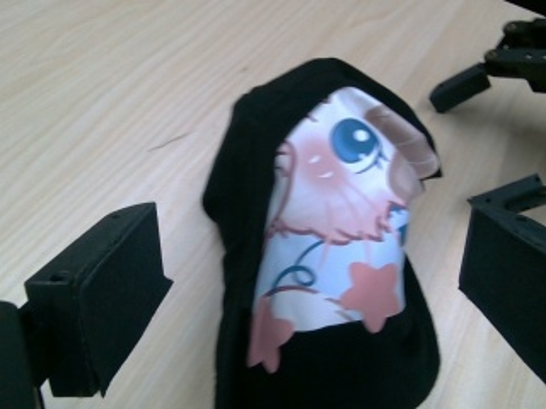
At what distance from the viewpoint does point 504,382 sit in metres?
0.189

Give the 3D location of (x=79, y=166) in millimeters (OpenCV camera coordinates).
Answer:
(-126, -25, 242)

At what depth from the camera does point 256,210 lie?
156mm

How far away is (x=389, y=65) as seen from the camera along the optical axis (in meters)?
0.314

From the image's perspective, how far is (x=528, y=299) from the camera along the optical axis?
7.4 centimetres

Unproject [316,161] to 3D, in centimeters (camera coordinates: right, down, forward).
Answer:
(1.7, -1.7, 14.7)

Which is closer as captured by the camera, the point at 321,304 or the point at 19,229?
the point at 321,304

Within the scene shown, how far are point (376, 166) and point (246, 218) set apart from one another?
2.34 inches

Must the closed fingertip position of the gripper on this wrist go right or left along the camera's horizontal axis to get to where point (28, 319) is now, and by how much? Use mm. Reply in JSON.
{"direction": "left", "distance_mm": 54}

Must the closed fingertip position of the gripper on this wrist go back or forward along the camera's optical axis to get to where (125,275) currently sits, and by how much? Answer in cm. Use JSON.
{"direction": "back", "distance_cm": 3.5}

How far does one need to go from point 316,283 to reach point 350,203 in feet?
0.108

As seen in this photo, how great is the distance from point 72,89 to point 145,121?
65 millimetres

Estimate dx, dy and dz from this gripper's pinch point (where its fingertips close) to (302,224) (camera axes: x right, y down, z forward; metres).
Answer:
(0.000, 0.000, 0.026)

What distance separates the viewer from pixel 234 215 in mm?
180

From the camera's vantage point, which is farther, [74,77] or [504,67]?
[74,77]

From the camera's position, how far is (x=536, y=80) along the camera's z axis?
243 mm

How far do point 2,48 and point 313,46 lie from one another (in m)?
0.250

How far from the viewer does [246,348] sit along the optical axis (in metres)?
0.146

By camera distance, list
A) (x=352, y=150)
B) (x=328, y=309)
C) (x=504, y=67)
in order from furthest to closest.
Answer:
(x=504, y=67) → (x=352, y=150) → (x=328, y=309)

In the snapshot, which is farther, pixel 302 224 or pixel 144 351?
pixel 144 351

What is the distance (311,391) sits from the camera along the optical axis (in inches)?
5.09

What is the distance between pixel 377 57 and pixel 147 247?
0.295 m

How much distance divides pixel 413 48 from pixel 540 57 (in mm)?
117

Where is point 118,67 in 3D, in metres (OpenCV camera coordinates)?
(-0.121, -0.107, 0.291)

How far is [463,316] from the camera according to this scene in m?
0.207

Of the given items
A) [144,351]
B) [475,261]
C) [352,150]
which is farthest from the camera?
[144,351]

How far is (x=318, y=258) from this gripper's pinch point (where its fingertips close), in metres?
0.025
